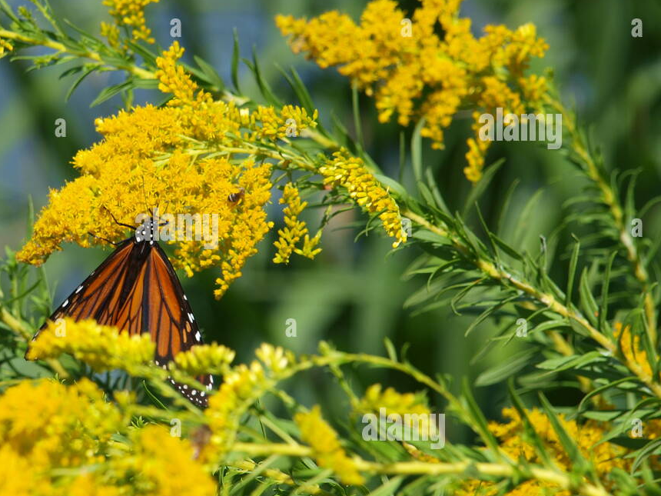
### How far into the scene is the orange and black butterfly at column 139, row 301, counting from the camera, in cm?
About 34.2cm.

